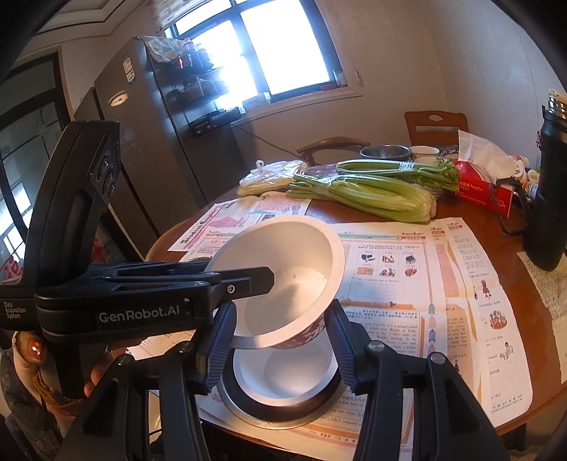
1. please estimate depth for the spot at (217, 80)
About 0.951 m.
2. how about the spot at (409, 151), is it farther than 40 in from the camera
No.
